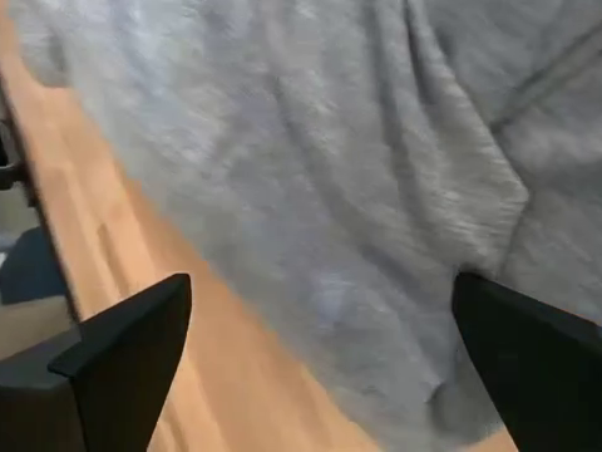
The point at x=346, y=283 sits 12.5 cm from the camera.
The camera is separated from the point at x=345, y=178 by 11.5 cm.
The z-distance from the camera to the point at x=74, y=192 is 26.5 cm.
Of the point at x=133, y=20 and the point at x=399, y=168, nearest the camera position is the point at x=399, y=168.
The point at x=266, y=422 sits 17.2 cm from the camera.
